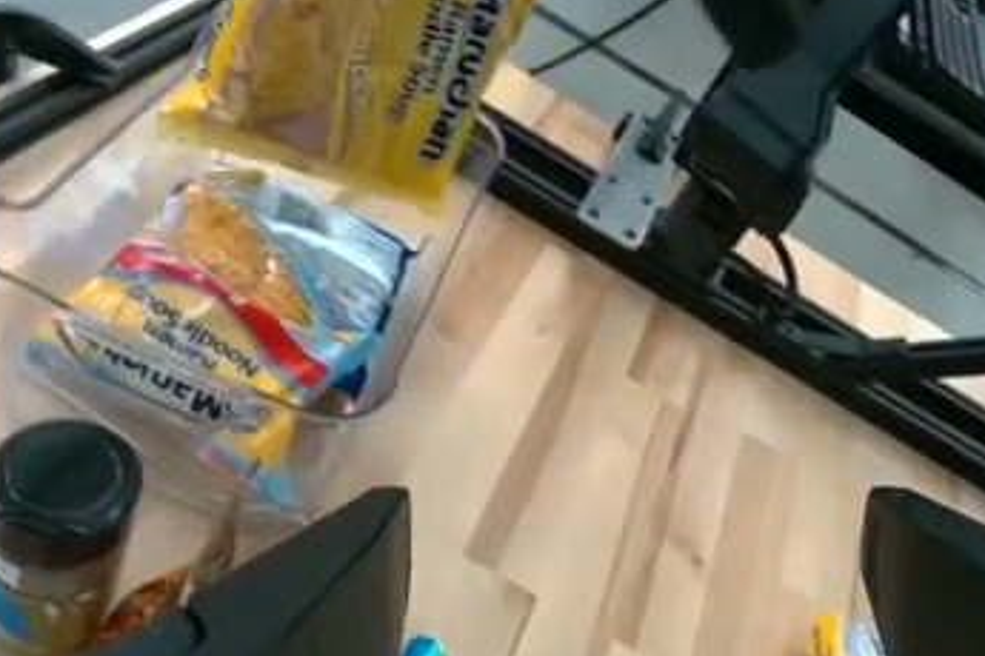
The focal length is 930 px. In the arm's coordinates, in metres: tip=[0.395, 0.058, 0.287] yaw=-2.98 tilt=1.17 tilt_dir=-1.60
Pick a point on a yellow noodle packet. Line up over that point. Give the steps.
Yellow noodle packet: at (361, 38)
Spot straight below the gripper: below the image
Gap right in the image ≈ -0.050 m
Gap up in the image ≈ 0.272 m
Image right, in the arm's axes = (cos(yaw), sin(yaw)) = (cos(-2.98), sin(-2.98)) = (-0.987, -0.161)
Image up, in the arm's axes = (-sin(yaw), cos(yaw)) = (0.161, -0.987)
Move = gap right · image right + gap up · image up = -0.050 · (-0.987, -0.161) + 0.272 · (0.161, -0.987) = (0.093, -0.260) m
New position = tip + move = (0.395, 0.058) + (0.093, -0.260) = (0.488, -0.202) m
Length of the move = √(0.093² + (-0.260)²) = 0.276 m
Already lined up (within 0.02 m)? 0.276 ≥ 0.02, so no
